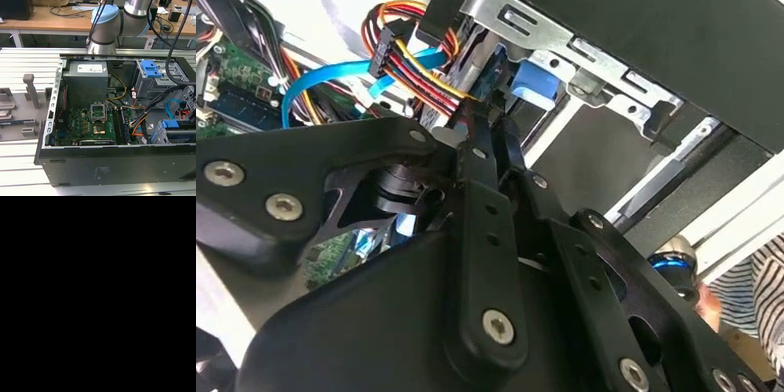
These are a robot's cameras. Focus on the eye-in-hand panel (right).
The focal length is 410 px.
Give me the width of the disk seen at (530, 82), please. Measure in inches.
Side to side, the width of the disk seen at (530, 82) is about 0.7 inches.
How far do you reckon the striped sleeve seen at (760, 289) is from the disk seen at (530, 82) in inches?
Measured point to point, the striped sleeve seen at (760, 289) and the disk seen at (530, 82) are 27.7 inches apart.
